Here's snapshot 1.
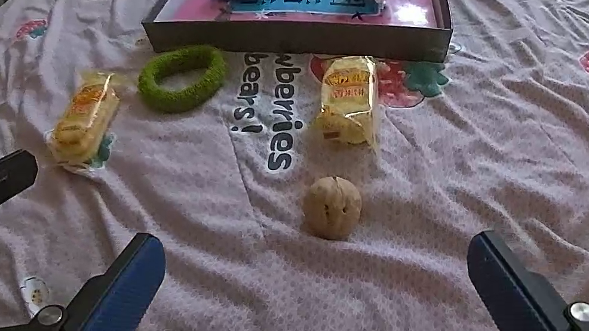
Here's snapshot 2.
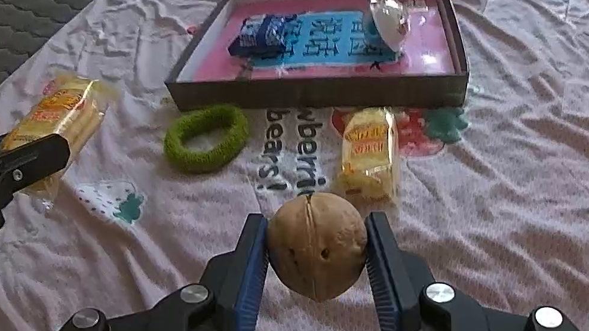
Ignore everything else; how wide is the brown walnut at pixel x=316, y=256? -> The brown walnut at pixel x=316, y=256 has a width of 3.0 cm.
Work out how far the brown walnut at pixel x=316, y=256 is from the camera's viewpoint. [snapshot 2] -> The camera is separated from the brown walnut at pixel x=316, y=256 by 10.2 cm.
